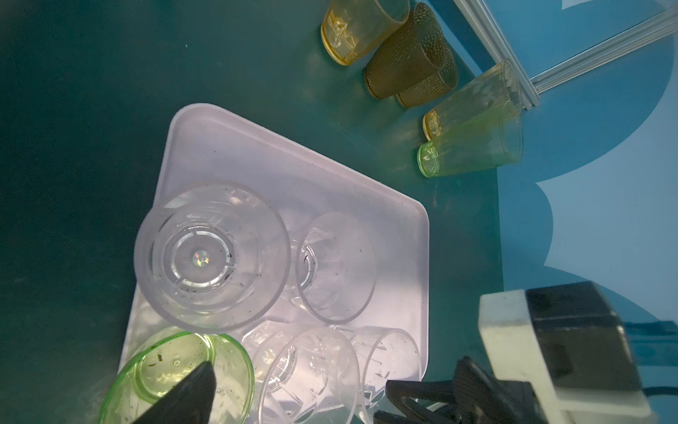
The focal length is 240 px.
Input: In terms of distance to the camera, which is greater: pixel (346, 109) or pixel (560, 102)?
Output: Pixel (560, 102).
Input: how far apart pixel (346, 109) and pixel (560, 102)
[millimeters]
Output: 666 millimeters.
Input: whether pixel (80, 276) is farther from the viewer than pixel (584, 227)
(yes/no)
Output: No.
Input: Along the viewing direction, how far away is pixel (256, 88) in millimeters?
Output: 253 millimeters.
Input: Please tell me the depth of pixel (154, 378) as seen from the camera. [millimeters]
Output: 176 millimeters.
